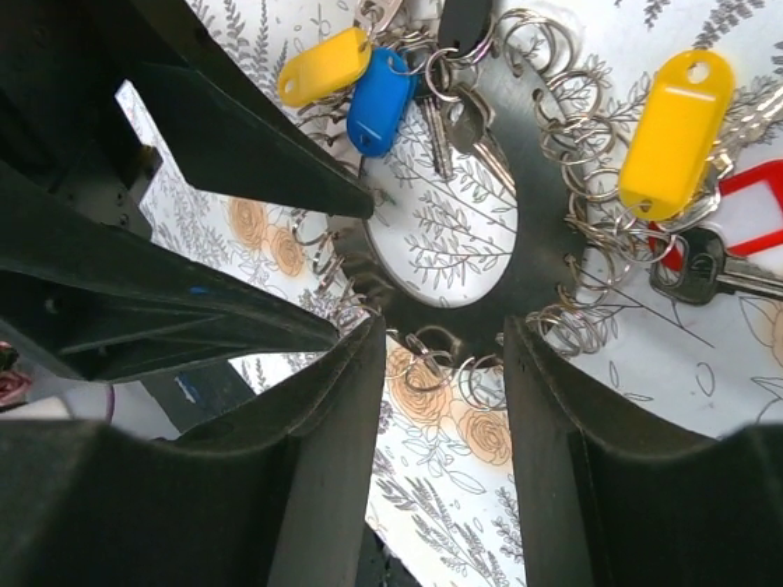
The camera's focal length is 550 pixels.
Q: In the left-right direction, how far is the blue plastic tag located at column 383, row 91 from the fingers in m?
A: 0.024 left
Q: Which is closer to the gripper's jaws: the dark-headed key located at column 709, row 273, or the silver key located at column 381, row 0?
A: dark-headed key
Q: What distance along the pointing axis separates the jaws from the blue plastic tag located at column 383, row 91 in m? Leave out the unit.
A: 0.107
